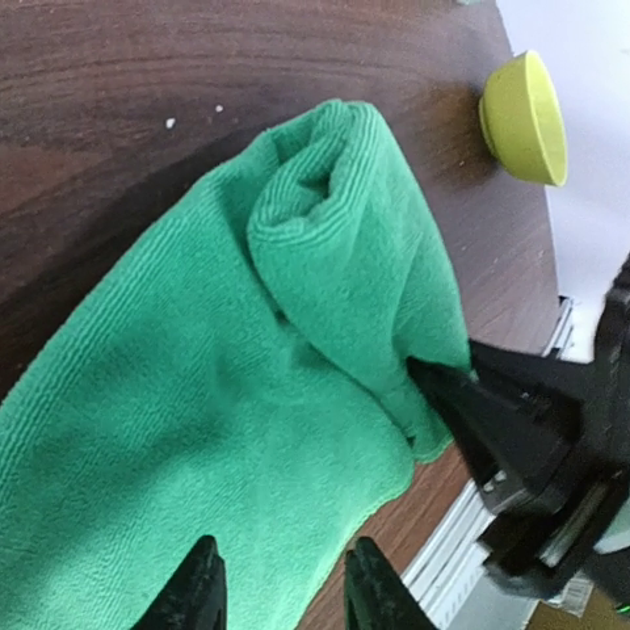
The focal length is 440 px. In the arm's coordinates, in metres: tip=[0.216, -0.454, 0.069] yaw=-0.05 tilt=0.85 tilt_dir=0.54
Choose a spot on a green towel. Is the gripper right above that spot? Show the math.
Green towel: pixel (225, 394)
Going straight down, the gripper lands at: (188, 503)
Offset right in the picture ~ 0.014 m
Offset up in the picture ~ 0.033 m
Picture right, in the arm's axes = (cos(yaw), sin(yaw)) = (cos(-0.05), sin(-0.05)) = (0.999, -0.050)
Picture up, in the arm's axes = (-sin(yaw), cos(yaw)) = (0.050, 0.999)
Move = offset right * picture right + offset up * picture up = 0.014 * (0.999, -0.050) + 0.033 * (0.050, 0.999) = (0.016, 0.032) m
Goal = tip + move = (0.216, -0.454) + (0.016, 0.032) = (0.232, -0.422) m
Length of the move = sqrt(0.016**2 + 0.032**2) = 0.036 m
Lined up (within 0.02 m)? 0.036 >= 0.02, so no
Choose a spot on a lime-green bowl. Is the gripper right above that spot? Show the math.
Lime-green bowl: pixel (523, 125)
Going straight down, the gripper lands at: (188, 503)
Offset right in the picture ~ 0.232 m
Offset up in the picture ~ 0.198 m
Picture right, in the arm's axes = (cos(yaw), sin(yaw)) = (cos(-0.05), sin(-0.05)) = (0.999, -0.050)
Picture up, in the arm's axes = (-sin(yaw), cos(yaw)) = (0.050, 0.999)
Move = offset right * picture right + offset up * picture up = 0.232 * (0.999, -0.050) + 0.198 * (0.050, 0.999) = (0.242, 0.186) m
Goal = tip + move = (0.216, -0.454) + (0.242, 0.186) = (0.458, -0.268) m
Length of the move = sqrt(0.242**2 + 0.186**2) = 0.305 m
Lined up (within 0.02 m)? 0.305 >= 0.02, so no
